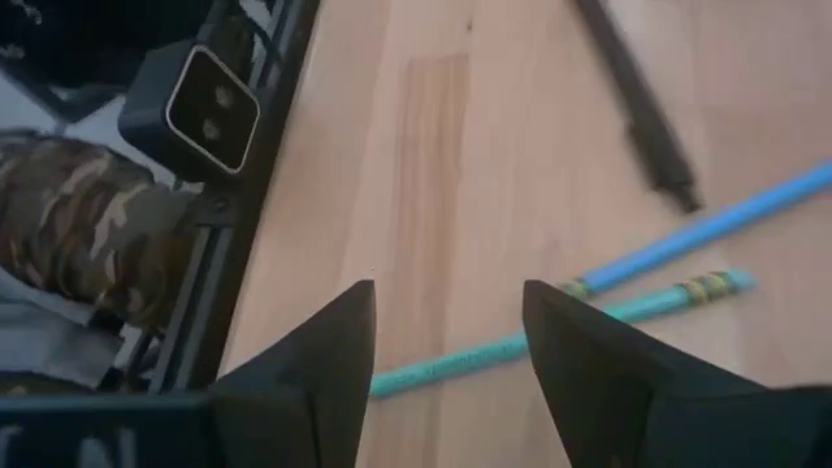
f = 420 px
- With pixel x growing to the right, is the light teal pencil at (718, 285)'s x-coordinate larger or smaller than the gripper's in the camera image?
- Larger.
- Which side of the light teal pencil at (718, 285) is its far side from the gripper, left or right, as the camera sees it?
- Right.
